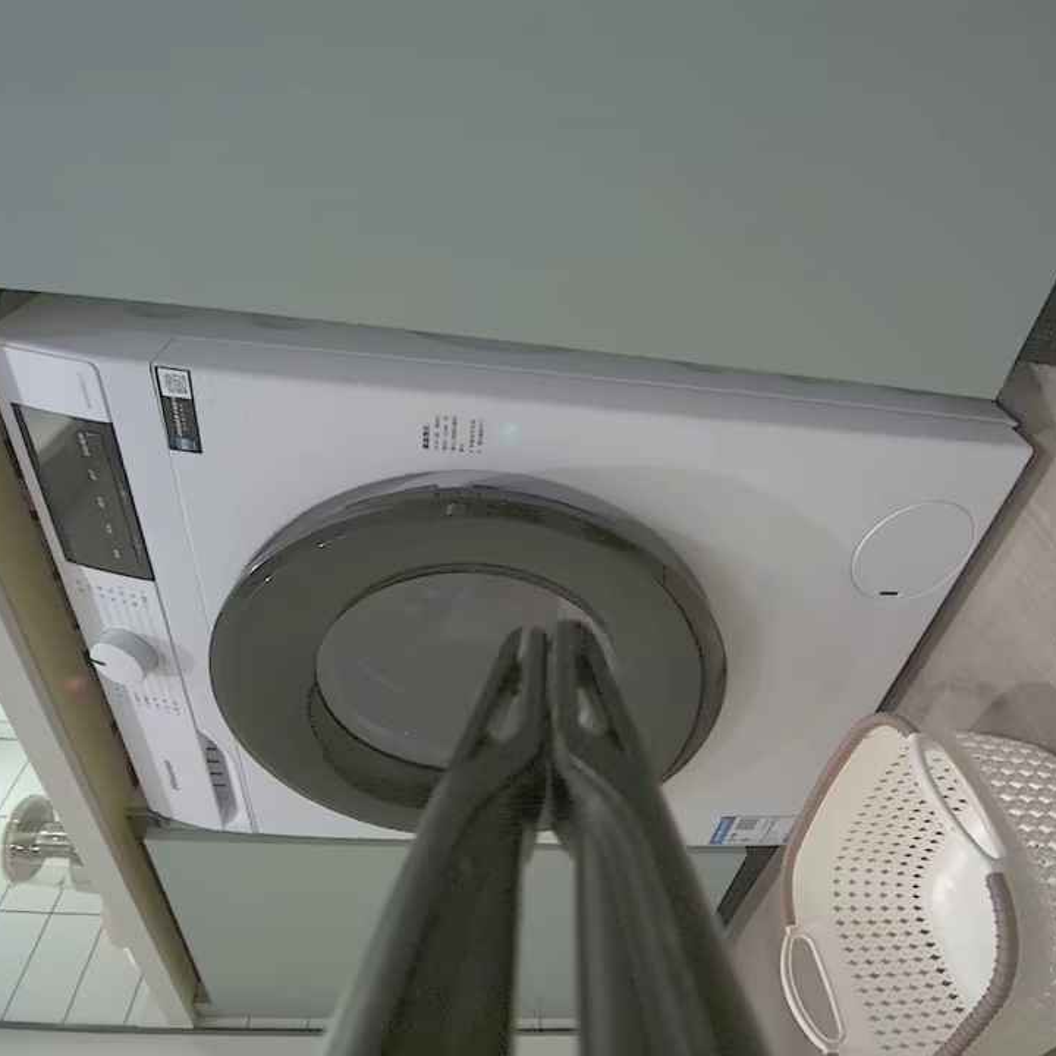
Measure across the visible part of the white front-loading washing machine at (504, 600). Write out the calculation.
Actual span ≈ 81.9 cm
Endpoints: (53, 553), (915, 644)
Apparent span = √((915 − 53)² + (644 − 553)²) = 867 px
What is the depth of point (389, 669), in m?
0.71
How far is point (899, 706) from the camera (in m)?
0.81
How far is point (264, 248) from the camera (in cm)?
47.3
